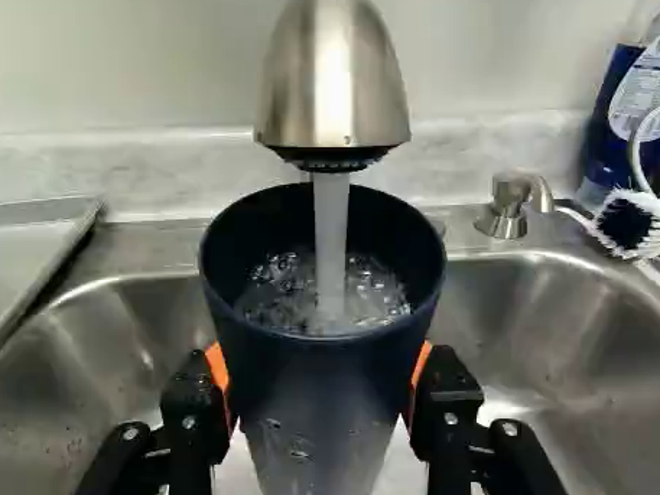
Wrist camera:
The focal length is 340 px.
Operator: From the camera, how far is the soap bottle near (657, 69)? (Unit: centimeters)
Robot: 34.6
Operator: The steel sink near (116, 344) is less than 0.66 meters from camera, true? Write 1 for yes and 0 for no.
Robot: 1
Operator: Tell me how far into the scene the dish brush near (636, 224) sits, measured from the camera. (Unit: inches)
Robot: 12.9
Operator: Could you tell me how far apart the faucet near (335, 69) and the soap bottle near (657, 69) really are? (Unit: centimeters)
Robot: 40.9
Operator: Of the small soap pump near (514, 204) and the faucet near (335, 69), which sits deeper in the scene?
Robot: small soap pump
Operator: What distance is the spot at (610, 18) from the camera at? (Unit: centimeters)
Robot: 39.3
